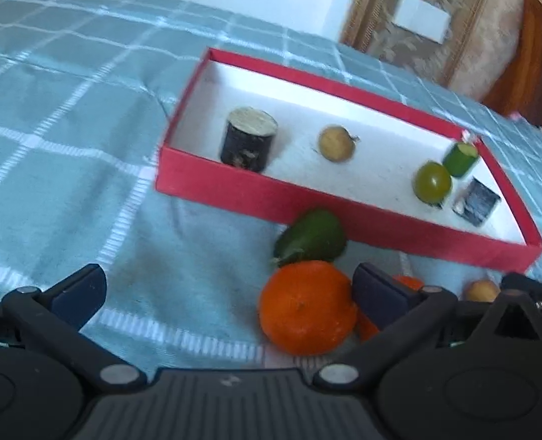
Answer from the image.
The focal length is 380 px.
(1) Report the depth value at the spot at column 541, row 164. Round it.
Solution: About 22 in.
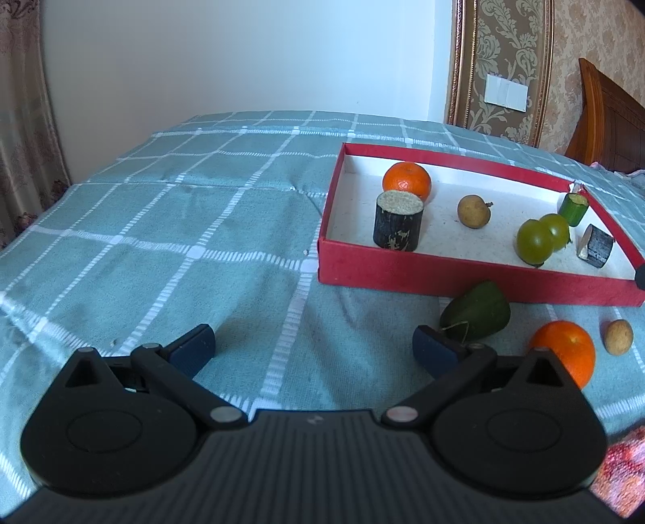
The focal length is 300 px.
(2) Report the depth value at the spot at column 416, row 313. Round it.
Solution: About 7 in.
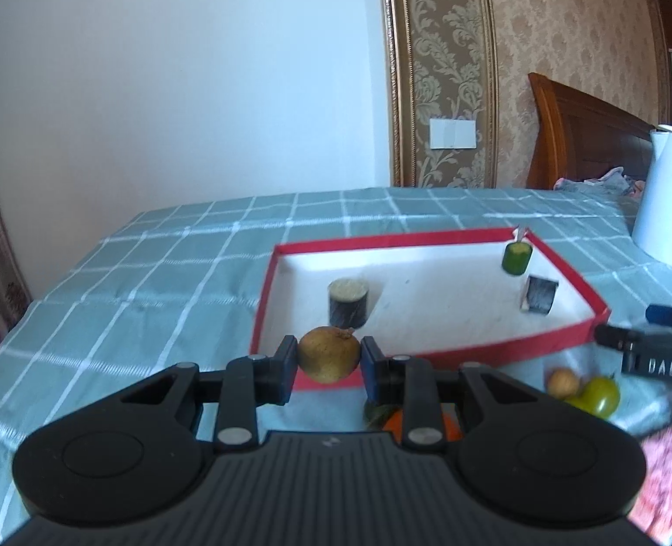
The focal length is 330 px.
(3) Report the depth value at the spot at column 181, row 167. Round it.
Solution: About 30 in.
